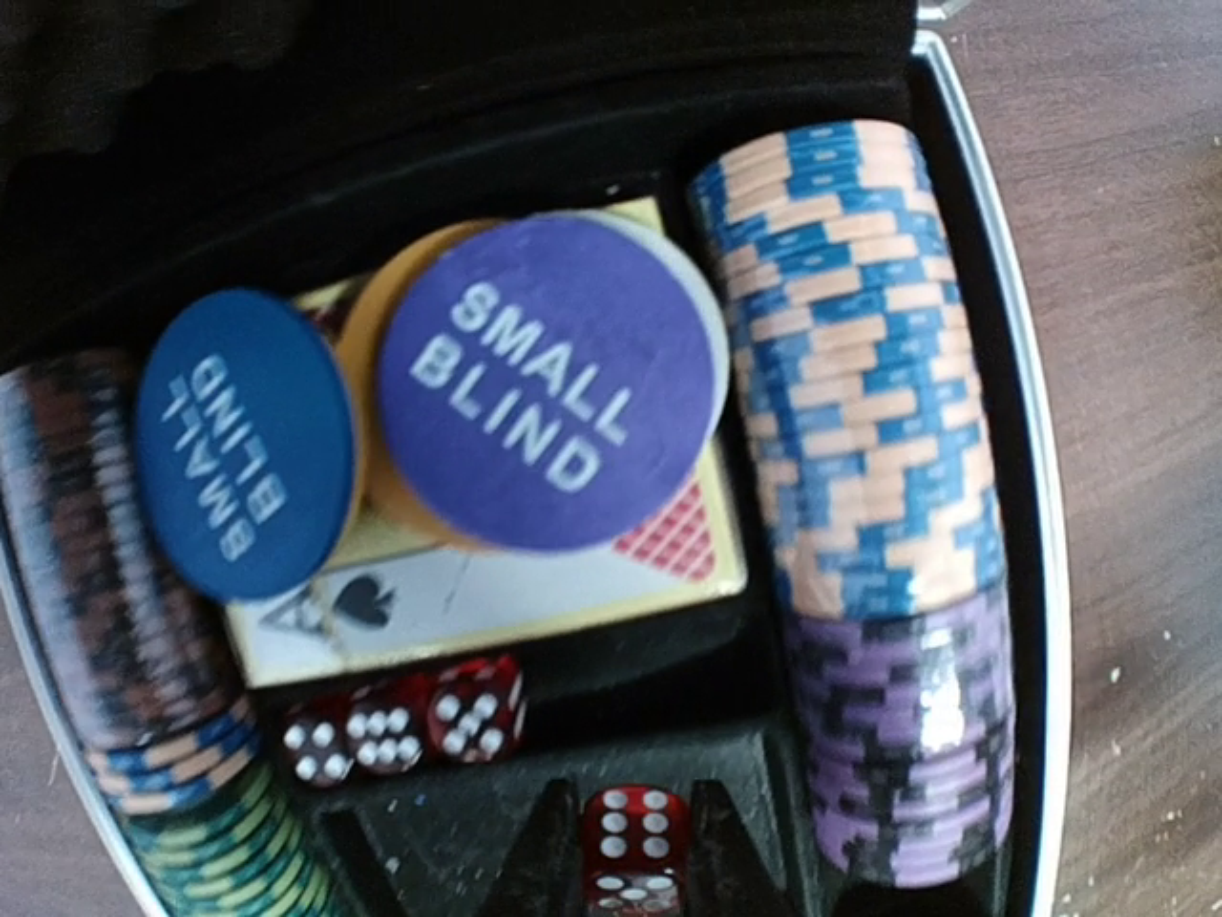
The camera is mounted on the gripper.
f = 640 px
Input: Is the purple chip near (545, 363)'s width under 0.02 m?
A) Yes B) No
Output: B
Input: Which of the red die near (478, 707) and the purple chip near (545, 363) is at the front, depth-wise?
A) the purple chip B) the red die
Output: A
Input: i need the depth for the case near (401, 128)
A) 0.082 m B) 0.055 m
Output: A
